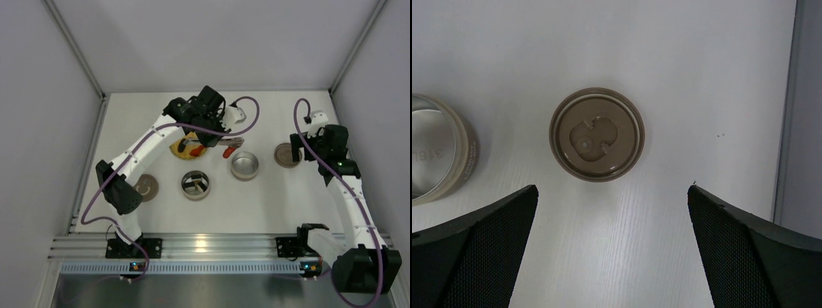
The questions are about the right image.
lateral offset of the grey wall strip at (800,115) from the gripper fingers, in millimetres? Right 274 mm.
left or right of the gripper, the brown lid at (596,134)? Left.
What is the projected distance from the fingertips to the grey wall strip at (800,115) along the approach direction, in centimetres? 20 cm.
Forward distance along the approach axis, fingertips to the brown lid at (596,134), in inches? 6 in.
